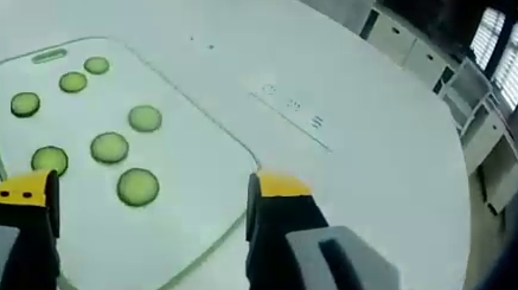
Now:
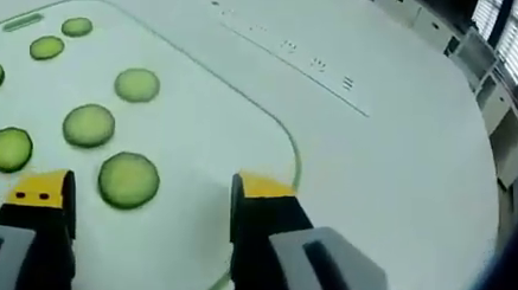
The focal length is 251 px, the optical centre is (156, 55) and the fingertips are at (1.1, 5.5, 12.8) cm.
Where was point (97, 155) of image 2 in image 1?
[116, 169]
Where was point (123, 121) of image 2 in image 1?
[135, 145]
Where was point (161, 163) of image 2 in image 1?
[161, 177]
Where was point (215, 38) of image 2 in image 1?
[208, 80]
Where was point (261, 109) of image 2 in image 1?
[239, 143]
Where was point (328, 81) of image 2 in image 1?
[300, 119]
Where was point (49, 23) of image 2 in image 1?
[72, 58]
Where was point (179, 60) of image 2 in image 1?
[178, 100]
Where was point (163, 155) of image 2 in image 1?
[164, 171]
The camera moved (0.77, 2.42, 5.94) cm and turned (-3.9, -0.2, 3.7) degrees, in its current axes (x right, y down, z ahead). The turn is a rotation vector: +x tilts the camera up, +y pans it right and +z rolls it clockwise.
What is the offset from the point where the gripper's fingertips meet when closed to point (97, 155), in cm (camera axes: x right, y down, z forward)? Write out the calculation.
In image 1: (116, 169)
Lens distortion: small
Corrected for the turn = (116, 169) rotated by (3.9, 0.2, -3.7) degrees = (125, 151)
Shift in x = 125 - 97 = 28 px
Pixels from centre = 125 - 156 = -31 px
Depth = (focal length * move right - pixels from centre * move ahead) / shift = (251 * 0.77 - (-31) * 5.94) / 28 = (193.27 - (-184.14)) / 28 = 377.41 / 28 = 13.5 cm
Right of the camera: about -3.4 cm
Down from the camera: about 5.9 cm
Offset = (right, down, depth) - fingertips = (-3.4, 5.9, 13.5) - (1.1, 5.5, 12.8) = (-4.5, 0.4, 0.7) cm
Between the fingers? maybe
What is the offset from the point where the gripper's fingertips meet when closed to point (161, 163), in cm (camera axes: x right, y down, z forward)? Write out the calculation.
In image 1: (161, 177)
Lens distortion: too large to triangulate
Estimated depth: about 13.4 cm
Right of the camera: about 0.3 cm
Down from the camera: about 6.2 cm
Offset = (right, down, depth) - fingertips = (0.3, 6.2, 13.4) - (1.1, 5.5, 12.8) = (-0.8, 0.7, 0.6) cm
Between the fingers? maybe
